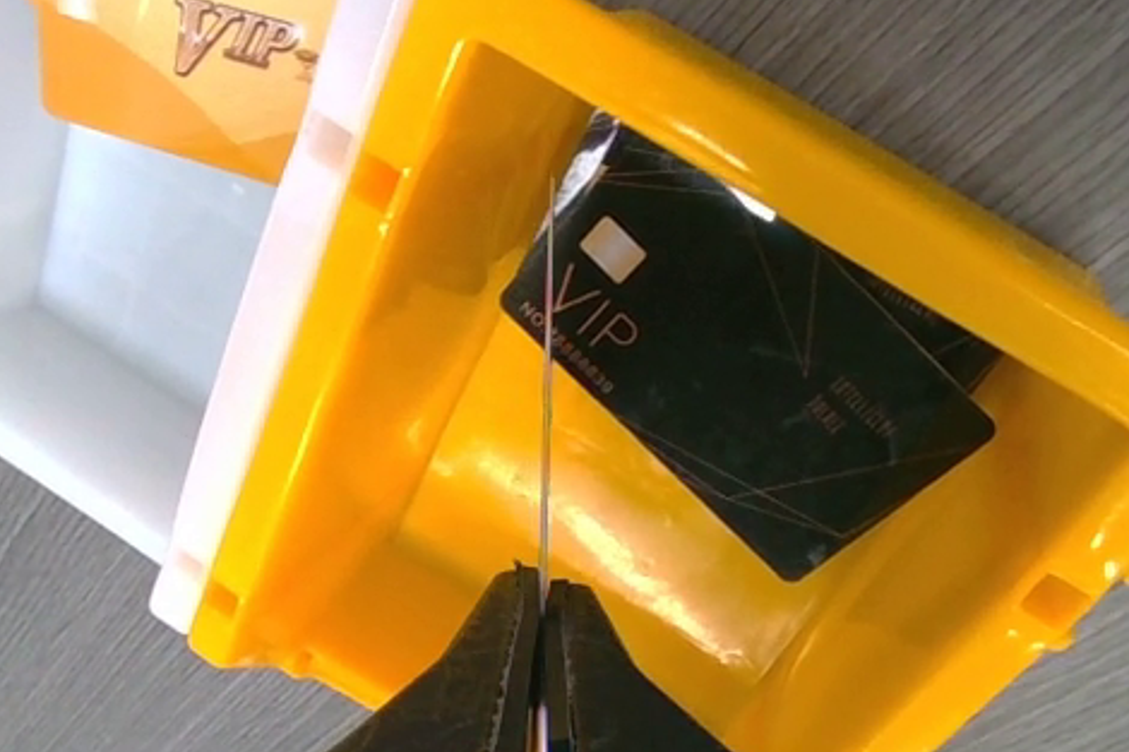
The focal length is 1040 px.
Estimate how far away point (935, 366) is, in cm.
18.5
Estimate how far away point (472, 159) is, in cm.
15.7
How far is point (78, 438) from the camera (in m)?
0.26
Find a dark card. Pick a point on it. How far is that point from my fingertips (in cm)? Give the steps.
Where the fingertips would meet: pixel (536, 597), depth ≈ 14.9 cm
Dark card: pixel (789, 380), depth ≈ 19.6 cm
Forward = object depth - fingertip depth = 19.6 - 14.9 = 4.7 cm
Right of the fingertips ≈ 4.6 cm
Down from the fingertips ≈ -3.5 cm
Total distance = √(forward² + right² + down²) = √(4.7² + 4.6² + (-3.5)²) = 7.4 cm
